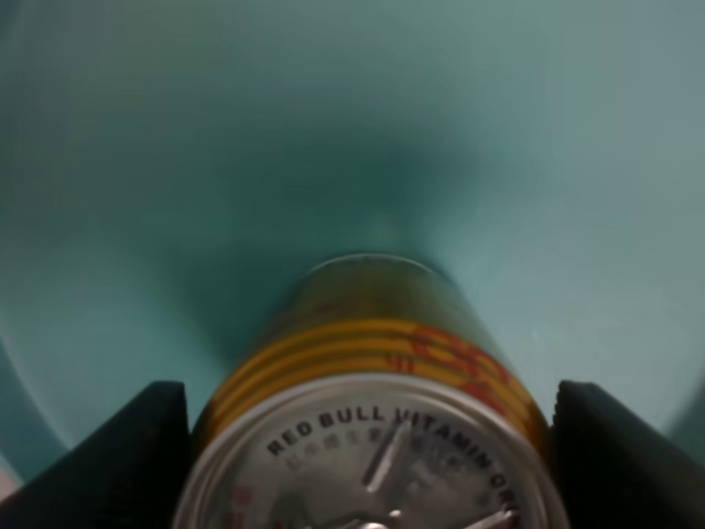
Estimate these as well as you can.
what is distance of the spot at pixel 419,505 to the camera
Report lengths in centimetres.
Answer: It's about 9.5 centimetres away.
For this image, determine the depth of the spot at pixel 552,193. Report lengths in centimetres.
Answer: It's 17.8 centimetres away.
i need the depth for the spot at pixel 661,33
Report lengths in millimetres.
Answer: Estimated at 171 millimetres.
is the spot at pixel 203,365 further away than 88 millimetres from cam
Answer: yep
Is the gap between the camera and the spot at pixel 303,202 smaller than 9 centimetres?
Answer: nope
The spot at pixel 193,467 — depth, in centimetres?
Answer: It's roughly 9.4 centimetres from the lens.
